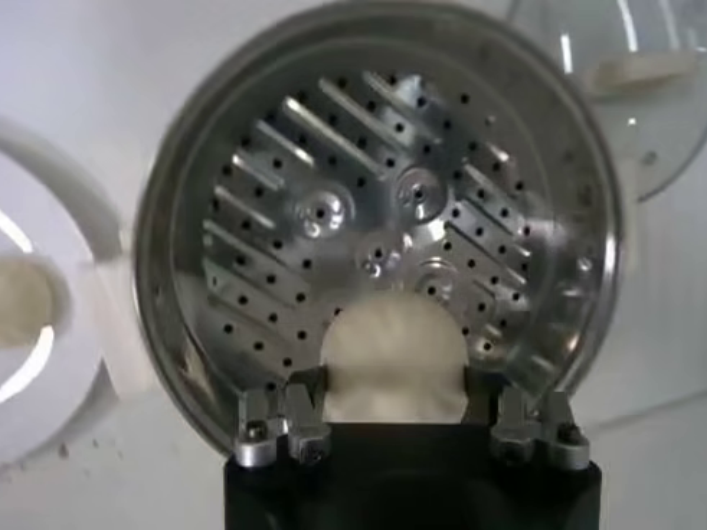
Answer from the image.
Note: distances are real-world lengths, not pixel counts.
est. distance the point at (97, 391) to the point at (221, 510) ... 186 mm
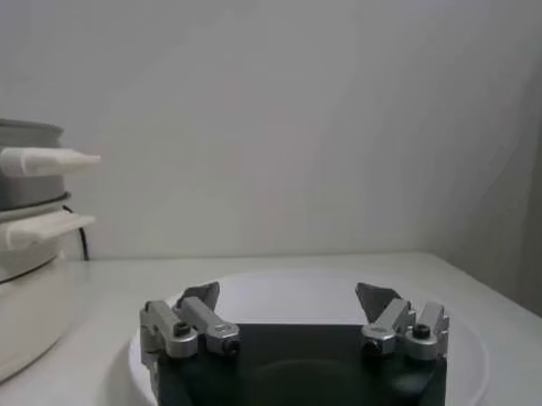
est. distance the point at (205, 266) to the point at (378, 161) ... 356 mm
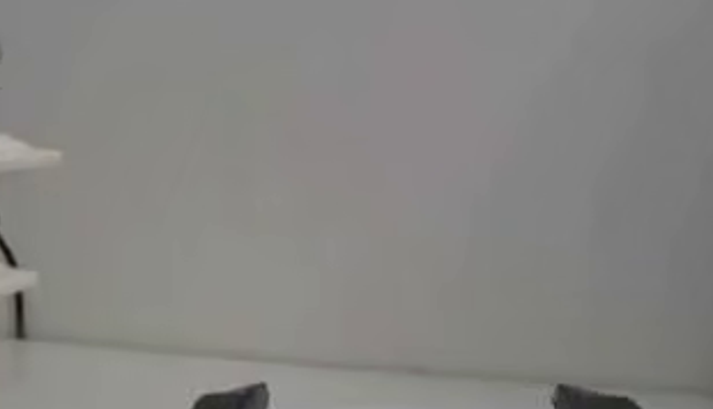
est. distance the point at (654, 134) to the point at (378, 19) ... 252 mm
